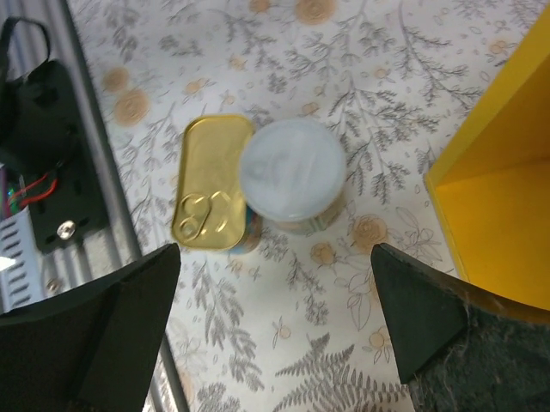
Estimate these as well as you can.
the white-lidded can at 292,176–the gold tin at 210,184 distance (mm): 64
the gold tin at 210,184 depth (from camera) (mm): 239
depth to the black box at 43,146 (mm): 287
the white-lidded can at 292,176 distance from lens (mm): 208
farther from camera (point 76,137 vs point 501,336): point 76,137
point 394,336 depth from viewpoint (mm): 123
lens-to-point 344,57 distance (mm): 298
